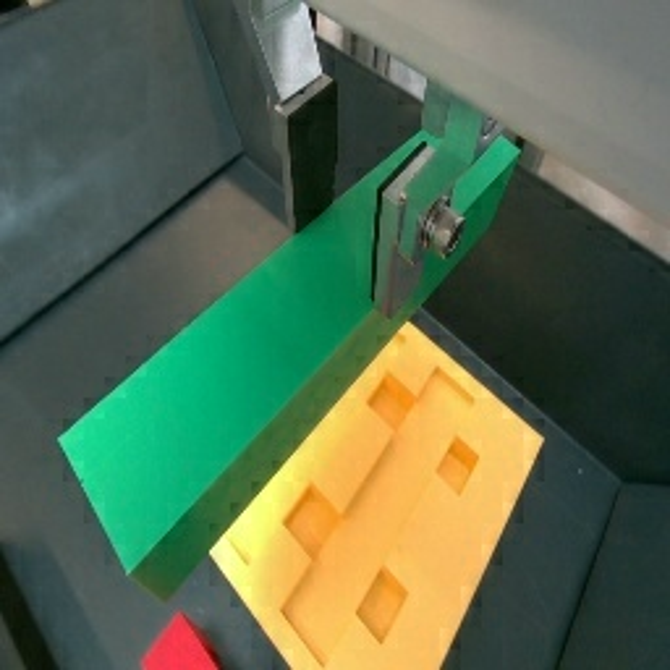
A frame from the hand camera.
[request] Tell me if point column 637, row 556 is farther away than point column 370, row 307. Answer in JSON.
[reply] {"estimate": true}
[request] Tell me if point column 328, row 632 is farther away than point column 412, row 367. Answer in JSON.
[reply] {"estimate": false}
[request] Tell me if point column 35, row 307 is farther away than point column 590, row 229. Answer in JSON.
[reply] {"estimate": true}
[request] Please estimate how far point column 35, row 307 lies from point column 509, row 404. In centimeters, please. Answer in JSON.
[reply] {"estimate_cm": 50.9}
